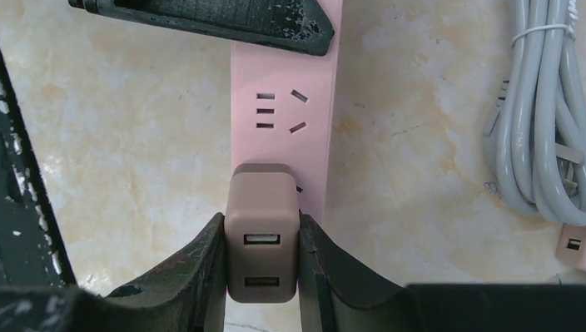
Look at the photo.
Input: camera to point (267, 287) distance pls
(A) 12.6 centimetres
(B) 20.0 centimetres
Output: A
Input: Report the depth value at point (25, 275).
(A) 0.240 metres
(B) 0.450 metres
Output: A
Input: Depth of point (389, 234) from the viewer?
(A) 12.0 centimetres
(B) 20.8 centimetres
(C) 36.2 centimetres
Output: B
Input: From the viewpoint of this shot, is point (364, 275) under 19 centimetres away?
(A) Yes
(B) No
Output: A
